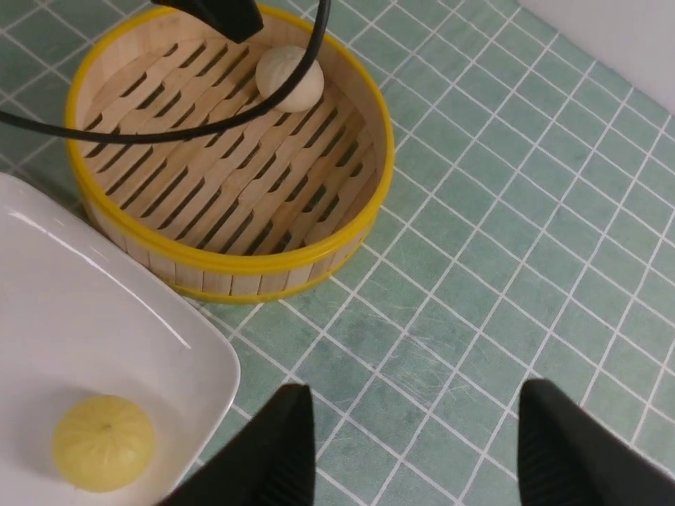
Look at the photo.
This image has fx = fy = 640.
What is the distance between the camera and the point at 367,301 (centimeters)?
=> approximately 49 cm
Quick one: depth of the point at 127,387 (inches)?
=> approximately 17 in
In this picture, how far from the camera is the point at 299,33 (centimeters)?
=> approximately 52 cm
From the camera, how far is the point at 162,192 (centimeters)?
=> approximately 47 cm
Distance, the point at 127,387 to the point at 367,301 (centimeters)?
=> approximately 18 cm
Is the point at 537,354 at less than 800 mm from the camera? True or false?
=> true
